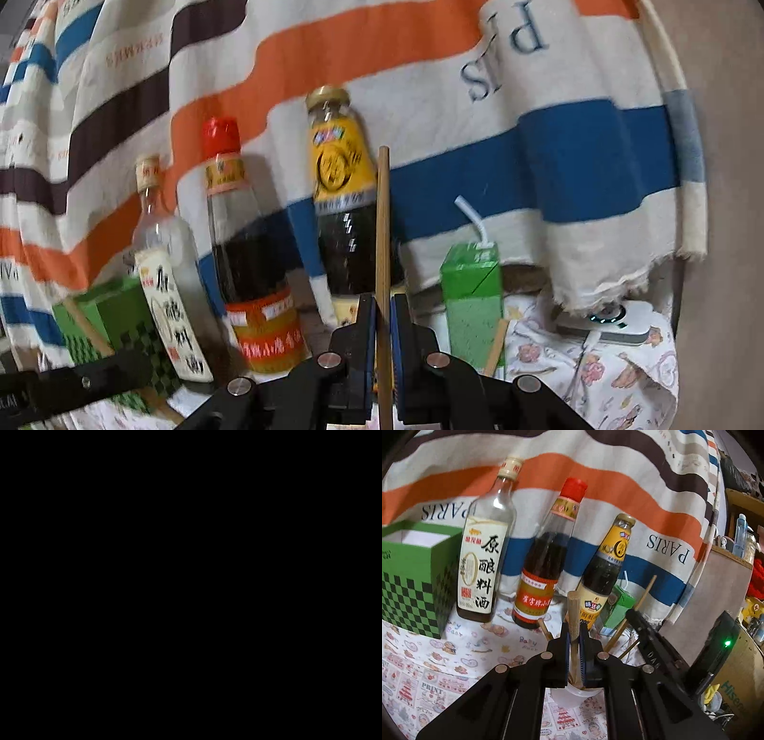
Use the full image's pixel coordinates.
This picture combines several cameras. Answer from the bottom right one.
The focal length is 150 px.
width of the red-capped dark bottle near (547,564)? Answer in inches. Reply in plain English.
That'd be about 2.1 inches.
Guess how far the yellow-labelled bottle near (604,575) is from the lens. Answer in inches. Reply in plain English.
It's about 9.6 inches away.
Work out how far the yellow-labelled bottle near (604,575) is from the red-capped dark bottle near (547,564). Answer in inches. Reply in plain English.
My estimate is 3.8 inches.
